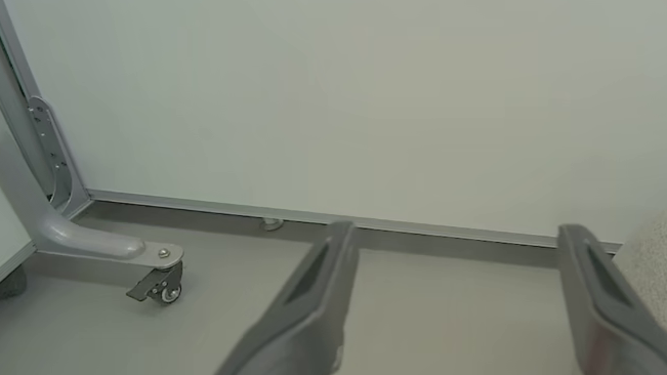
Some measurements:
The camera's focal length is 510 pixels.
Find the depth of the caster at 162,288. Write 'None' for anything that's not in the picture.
77.0 cm.
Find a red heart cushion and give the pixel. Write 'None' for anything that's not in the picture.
None
